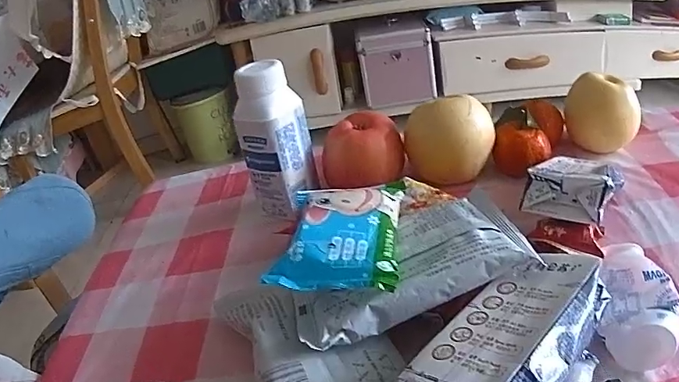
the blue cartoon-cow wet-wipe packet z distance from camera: 266 mm
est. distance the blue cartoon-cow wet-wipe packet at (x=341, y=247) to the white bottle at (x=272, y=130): 150 mm
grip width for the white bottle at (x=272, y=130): 58 mm
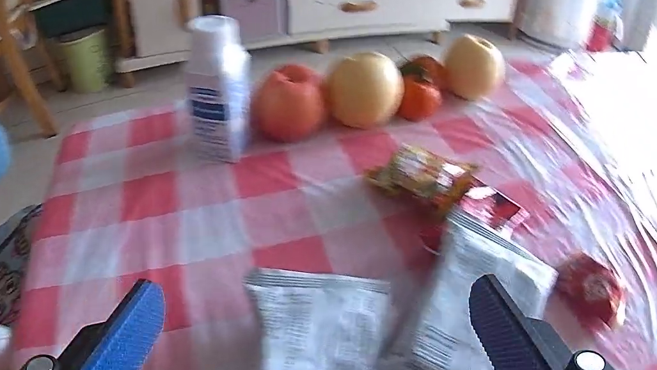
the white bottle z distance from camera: 311 mm
